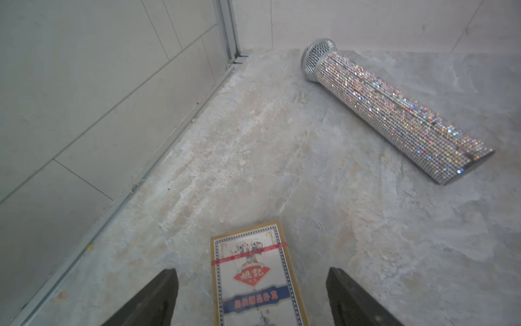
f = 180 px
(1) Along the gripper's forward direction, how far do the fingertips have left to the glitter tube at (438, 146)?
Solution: 0.071 meters forward.
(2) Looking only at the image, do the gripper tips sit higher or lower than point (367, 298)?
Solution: In the image, the gripper tips appear higher than point (367, 298).
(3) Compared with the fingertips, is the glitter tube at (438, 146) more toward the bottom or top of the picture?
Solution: The glitter tube at (438, 146) is closer to the top edge than the fingertips.
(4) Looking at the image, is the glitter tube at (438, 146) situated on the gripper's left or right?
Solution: Right, I think.
